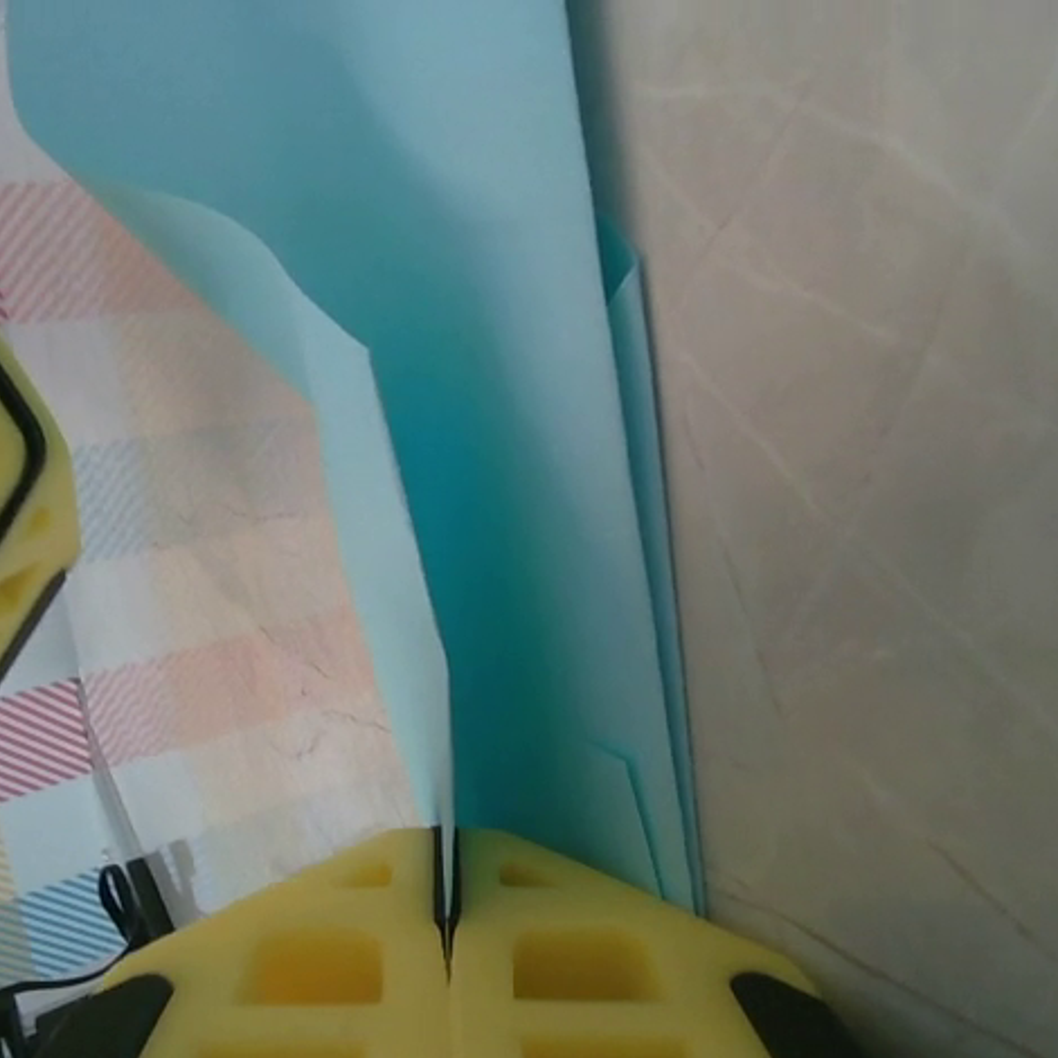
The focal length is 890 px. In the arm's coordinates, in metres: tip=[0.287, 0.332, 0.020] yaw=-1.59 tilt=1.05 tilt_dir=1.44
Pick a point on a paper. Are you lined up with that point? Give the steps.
Paper: at (359, 169)
Where the gripper would land if lowered vertically: (528, 844)
Gap right in the picture ≈ -0.020 m
Gap up in the picture ≈ 0.070 m
Picture right, in the arm's axes = (cos(yaw), sin(yaw)) = (cos(-1.59), sin(-1.59)) = (-0.019, -1.000)
Picture up, in the arm's axes = (-sin(yaw), cos(yaw)) = (1.000, -0.019)
Move = gap right × picture right + gap up × picture up = -0.020 × (-0.019, -1.000) + 0.070 × (1.000, -0.019) = (0.070, 0.019) m
New position = tip + move = (0.287, 0.332) + (0.070, 0.019) = (0.357, 0.351) m
Distance to move = √(0.070² + 0.019²) = 0.073 m
Lined up (within 0.02 m)? 0.073 ≥ 0.02, so no
